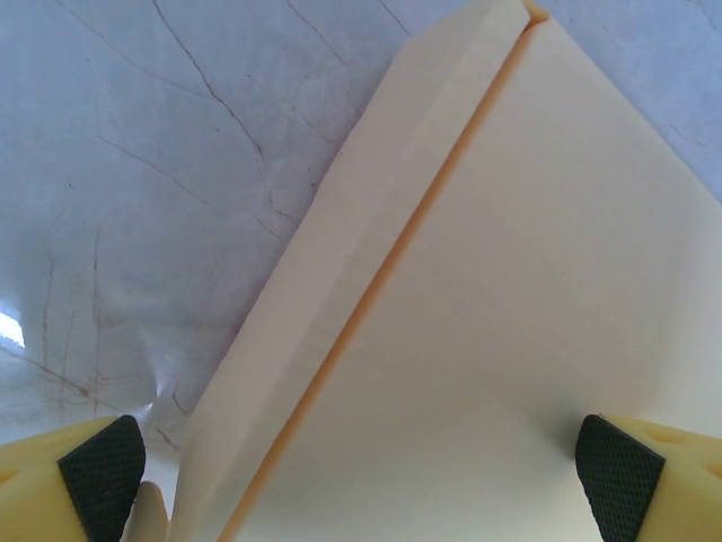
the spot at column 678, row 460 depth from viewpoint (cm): 6.8
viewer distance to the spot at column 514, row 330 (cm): 8.1
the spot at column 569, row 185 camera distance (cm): 7.9
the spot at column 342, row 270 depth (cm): 6.6
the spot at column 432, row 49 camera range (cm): 7.7
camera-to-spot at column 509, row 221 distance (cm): 7.5
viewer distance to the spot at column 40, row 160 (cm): 8.5
